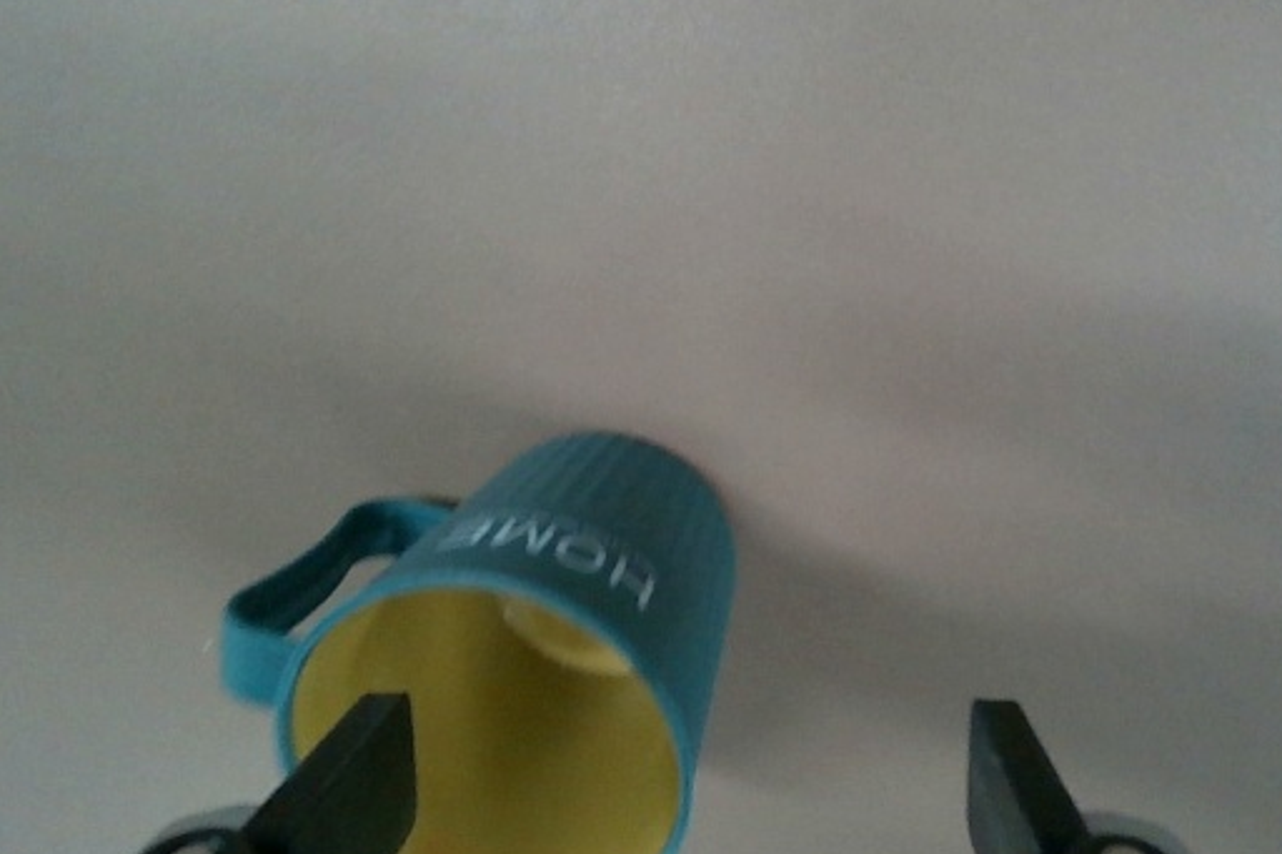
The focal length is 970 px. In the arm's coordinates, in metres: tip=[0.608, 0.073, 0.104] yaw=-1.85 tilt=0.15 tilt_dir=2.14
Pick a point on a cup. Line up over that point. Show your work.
Cup: at (494, 654)
Spot straight below the gripper: (760, 493)
Offset right in the picture ≈ -0.075 m
Offset up in the picture ≈ -0.043 m
Picture right, in the arm's axes = (cos(yaw), sin(yaw)) = (cos(-1.85), sin(-1.85)) = (-0.276, -0.961)
Picture up, in the arm's axes = (-sin(yaw), cos(yaw)) = (0.961, -0.276)
Move = offset right × picture right + offset up × picture up = -0.075 × (-0.276, -0.961) + (-0.043) × (0.961, -0.276) = (-0.021, 0.084) m
Goal = tip + move = (0.608, 0.073) + (-0.021, 0.084) = (0.587, 0.157) m
Length of the move = √((-0.021)² + 0.084²) = 0.087 m
Lined up already (within 0.02 m)? 0.087 ≥ 0.02, so no
